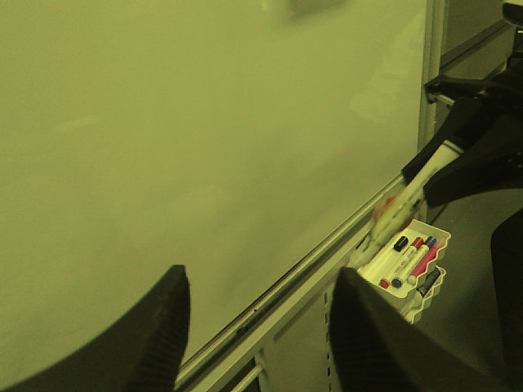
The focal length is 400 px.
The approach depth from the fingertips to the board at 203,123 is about 23.3 cm.
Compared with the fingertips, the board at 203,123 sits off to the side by 4.5 cm left.
